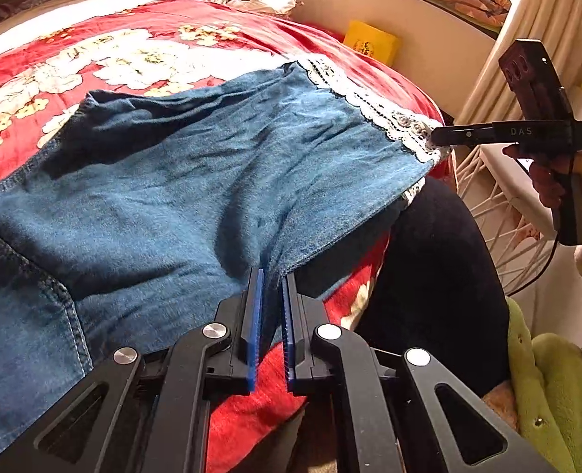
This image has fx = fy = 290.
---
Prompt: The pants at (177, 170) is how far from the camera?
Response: 7.0 inches

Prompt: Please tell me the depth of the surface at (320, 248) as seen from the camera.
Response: 6.1 inches

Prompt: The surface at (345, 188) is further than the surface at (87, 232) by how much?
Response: 2.7 inches

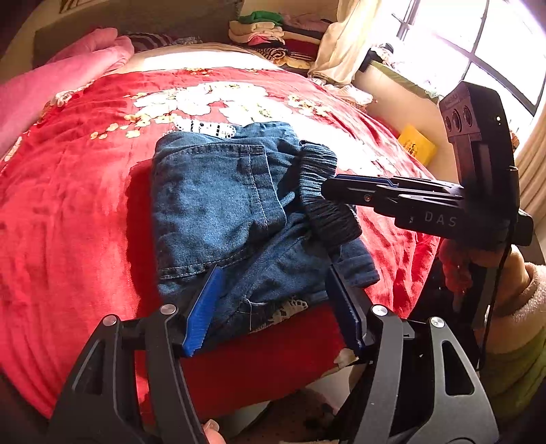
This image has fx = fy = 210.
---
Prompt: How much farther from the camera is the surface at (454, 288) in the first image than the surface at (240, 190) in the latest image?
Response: 3.9 inches

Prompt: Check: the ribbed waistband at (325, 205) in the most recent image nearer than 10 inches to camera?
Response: yes

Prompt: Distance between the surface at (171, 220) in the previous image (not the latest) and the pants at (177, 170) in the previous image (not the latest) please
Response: 1.6 inches

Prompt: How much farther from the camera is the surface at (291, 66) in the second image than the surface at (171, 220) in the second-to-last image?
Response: 49.0 inches

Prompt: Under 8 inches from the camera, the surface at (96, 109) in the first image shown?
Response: yes

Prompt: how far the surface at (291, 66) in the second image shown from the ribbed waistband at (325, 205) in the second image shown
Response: 69.5 inches

